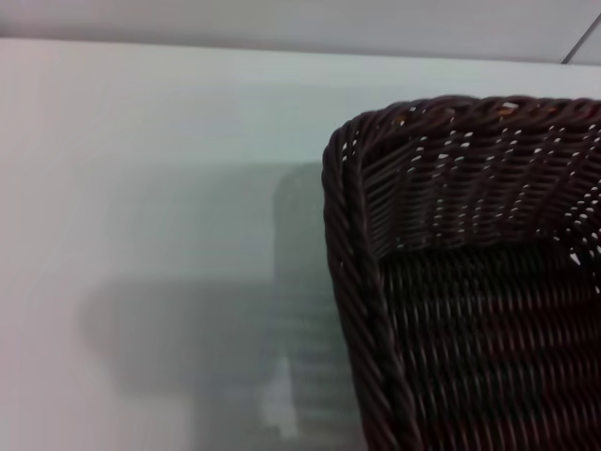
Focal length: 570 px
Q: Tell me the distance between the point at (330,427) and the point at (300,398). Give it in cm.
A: about 1.9 cm
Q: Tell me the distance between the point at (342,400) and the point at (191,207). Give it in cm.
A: about 13.2 cm
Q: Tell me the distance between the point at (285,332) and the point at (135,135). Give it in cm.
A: about 14.7 cm
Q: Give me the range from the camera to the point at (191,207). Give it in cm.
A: about 32.1 cm
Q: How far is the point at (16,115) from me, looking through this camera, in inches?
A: about 13.0 in
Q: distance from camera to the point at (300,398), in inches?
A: about 10.9 in
